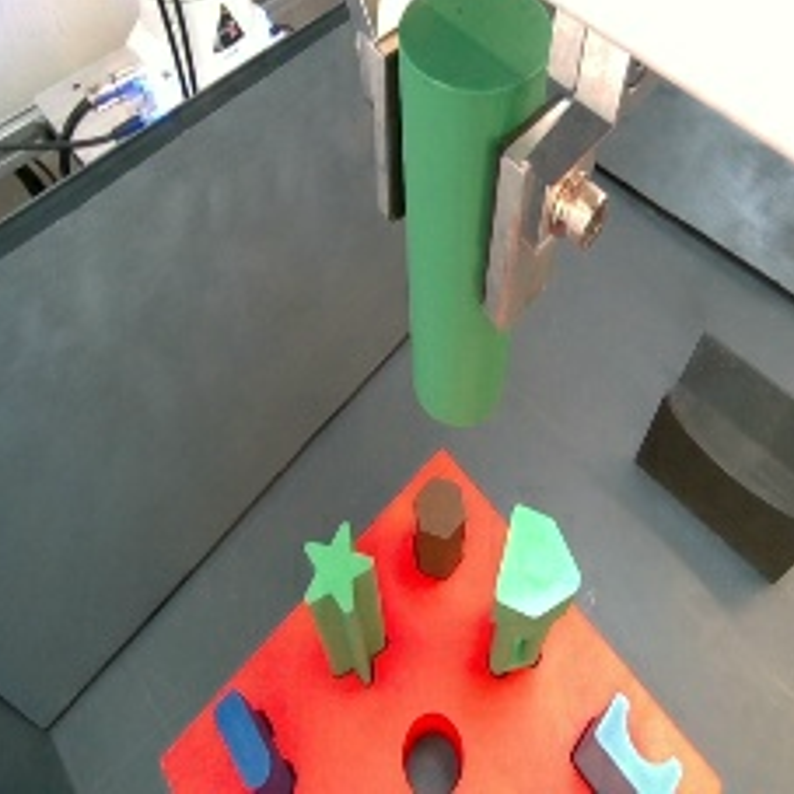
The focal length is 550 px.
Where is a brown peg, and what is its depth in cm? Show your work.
Position in the image: (438, 529)
Endpoints: (417, 528), (463, 528)
Span in the image = 463 - 417 = 46 px
Physical span ≈ 2.7 cm
Distance = focal length * physical span / span in the image = 550 * 2.7 / 46 = 32.3 cm
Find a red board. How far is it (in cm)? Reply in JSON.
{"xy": [351, 725], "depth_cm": 32.5}
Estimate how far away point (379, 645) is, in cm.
33.6
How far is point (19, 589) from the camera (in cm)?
35.4
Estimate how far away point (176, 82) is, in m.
0.575
